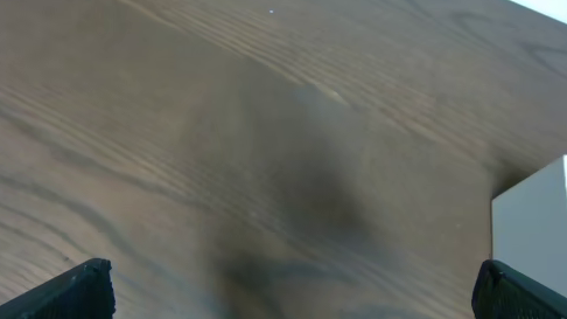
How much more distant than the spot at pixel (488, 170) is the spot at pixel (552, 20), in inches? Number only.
6
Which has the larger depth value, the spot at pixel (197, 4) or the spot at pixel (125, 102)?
spot at pixel (197, 4)
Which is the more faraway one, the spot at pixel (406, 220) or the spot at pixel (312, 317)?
spot at pixel (406, 220)
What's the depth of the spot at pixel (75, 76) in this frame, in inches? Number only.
16
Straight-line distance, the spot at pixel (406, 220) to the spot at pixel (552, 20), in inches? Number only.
18
